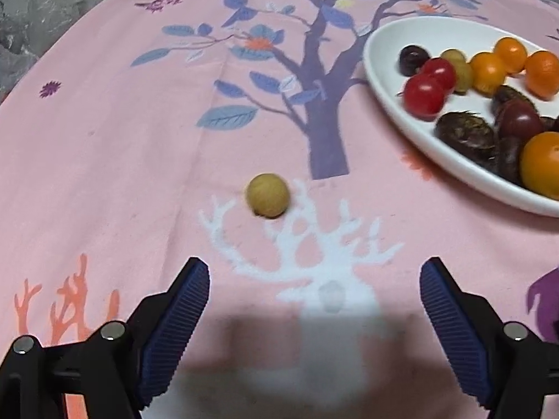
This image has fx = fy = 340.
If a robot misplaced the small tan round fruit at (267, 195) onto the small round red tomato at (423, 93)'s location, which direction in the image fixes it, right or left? left
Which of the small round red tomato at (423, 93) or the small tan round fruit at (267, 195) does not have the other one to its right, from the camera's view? the small round red tomato
